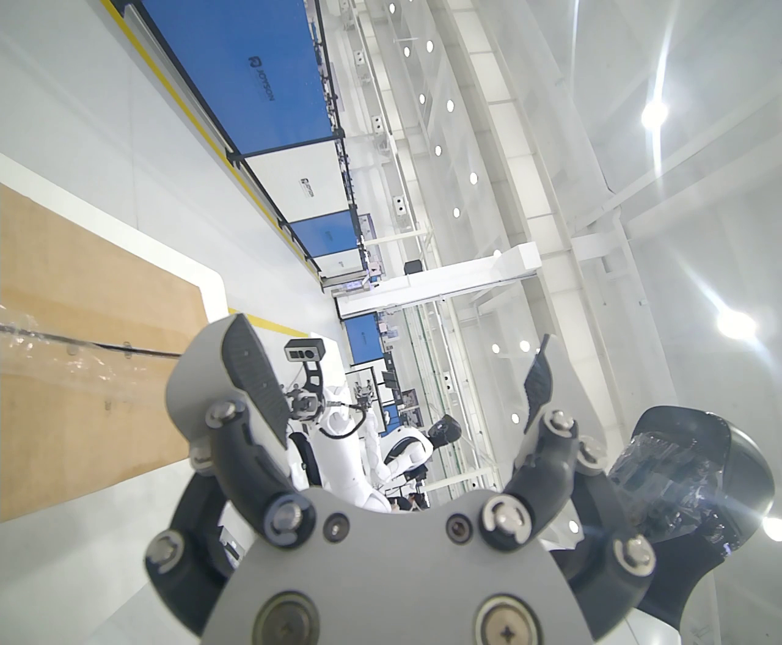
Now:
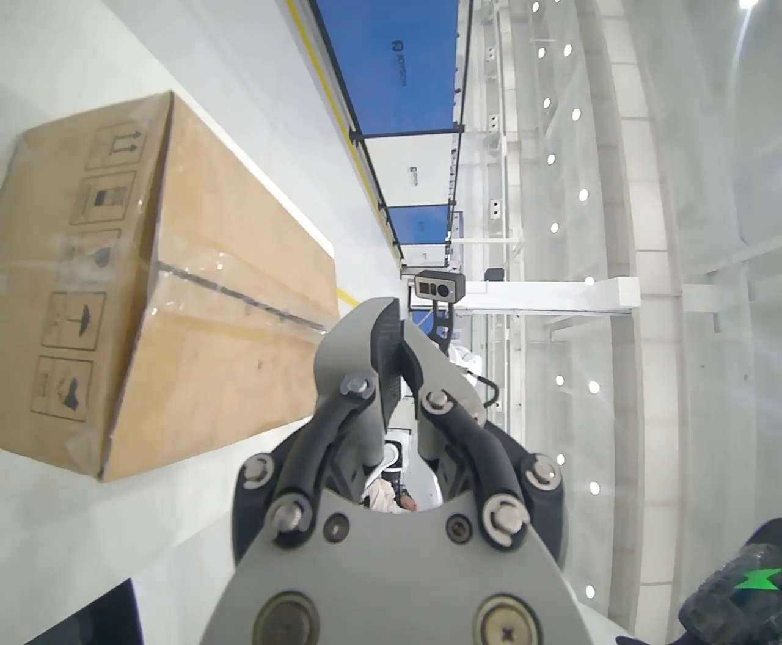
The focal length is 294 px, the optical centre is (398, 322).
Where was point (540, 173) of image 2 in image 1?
[432, 164]
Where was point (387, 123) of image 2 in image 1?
[264, 139]
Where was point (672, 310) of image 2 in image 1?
[568, 263]
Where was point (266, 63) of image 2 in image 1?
[112, 97]
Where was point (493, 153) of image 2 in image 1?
[384, 153]
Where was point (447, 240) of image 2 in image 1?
[359, 244]
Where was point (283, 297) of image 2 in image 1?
[126, 332]
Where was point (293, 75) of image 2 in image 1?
[147, 104]
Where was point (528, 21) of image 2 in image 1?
[388, 23]
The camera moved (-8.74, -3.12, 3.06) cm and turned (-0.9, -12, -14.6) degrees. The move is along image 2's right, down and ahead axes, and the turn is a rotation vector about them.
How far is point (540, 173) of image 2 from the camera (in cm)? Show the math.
Same point in image 1: (432, 164)
Lens distortion: small
Corrected for the turn = (432, 164) rotated by (0.9, 12, 14.6) degrees = (540, 171)
Parallax in y = 171 - 173 = -2 px, too small to triangulate
Depth by eye ~ 705.4 cm
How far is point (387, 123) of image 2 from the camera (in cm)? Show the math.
Same point in image 1: (264, 139)
Lens distortion: small
Corrected for the turn = (264, 139) rotated by (0.9, 12, 14.6) degrees = (379, 123)
Parallax in x = 379 - 387 = -8 px, too small to triangulate
Depth by eye ~ 279.6 cm
